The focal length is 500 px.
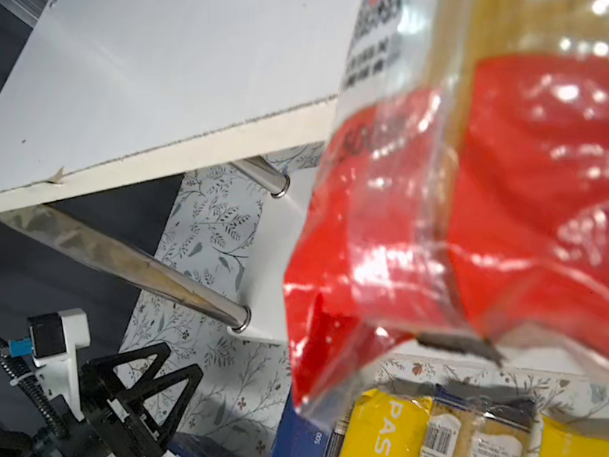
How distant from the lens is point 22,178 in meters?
0.302

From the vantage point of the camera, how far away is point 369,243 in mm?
78

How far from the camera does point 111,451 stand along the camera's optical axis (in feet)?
1.497

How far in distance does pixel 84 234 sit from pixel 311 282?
1.307ft

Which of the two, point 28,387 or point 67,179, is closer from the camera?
point 67,179

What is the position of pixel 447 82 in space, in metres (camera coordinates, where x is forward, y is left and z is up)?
(0.077, -0.022, 0.021)

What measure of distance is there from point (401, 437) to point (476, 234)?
0.404 m

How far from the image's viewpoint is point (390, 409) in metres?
0.442

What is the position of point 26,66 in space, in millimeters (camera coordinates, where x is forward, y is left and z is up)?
(414, 209, 114)

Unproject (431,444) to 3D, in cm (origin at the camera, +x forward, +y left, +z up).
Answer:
(40.8, -10.9, -17.3)

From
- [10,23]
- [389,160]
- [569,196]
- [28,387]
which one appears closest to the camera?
[569,196]

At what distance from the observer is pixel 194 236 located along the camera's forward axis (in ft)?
2.707

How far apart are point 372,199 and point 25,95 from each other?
1.206 ft

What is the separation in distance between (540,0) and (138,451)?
0.483 metres

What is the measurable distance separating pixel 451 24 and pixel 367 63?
0.059 ft

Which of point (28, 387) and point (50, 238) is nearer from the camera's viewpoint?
point (50, 238)

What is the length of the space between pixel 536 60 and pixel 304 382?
0.208 feet

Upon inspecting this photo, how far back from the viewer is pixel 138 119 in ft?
0.757

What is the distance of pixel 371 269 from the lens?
78 millimetres

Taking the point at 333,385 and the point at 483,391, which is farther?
the point at 483,391

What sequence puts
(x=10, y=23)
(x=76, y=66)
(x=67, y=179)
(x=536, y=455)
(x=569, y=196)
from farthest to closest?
(x=10, y=23) → (x=536, y=455) → (x=76, y=66) → (x=67, y=179) → (x=569, y=196)

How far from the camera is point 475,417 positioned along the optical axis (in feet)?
1.295

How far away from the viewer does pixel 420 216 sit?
0.235 ft
